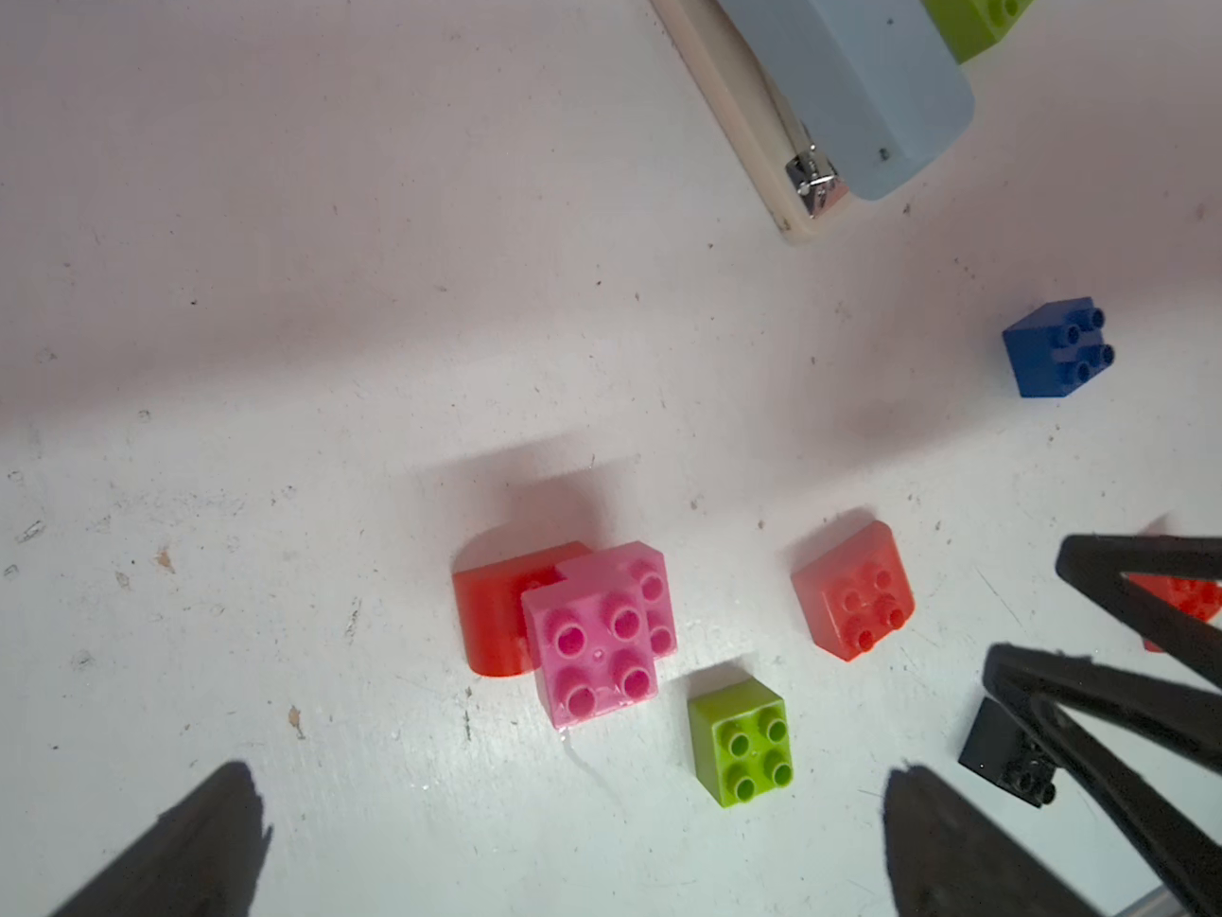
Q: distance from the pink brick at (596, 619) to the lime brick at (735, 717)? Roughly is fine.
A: 9 cm
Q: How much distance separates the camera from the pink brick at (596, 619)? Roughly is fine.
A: 17 cm
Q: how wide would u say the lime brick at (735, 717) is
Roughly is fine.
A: 4 cm
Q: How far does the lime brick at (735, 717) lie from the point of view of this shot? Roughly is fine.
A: 23 cm
